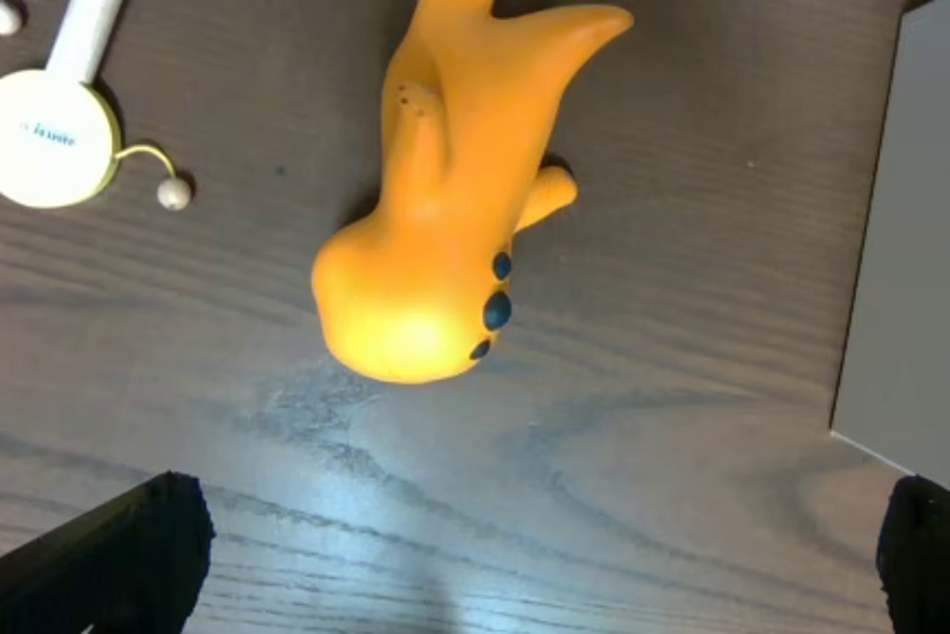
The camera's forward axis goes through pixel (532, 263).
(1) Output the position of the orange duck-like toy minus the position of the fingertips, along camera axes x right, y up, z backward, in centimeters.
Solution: (-2.8, 5.4, -12.7)
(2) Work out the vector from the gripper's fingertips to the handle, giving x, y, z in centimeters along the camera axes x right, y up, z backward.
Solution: (-15.9, 12.6, -16.2)
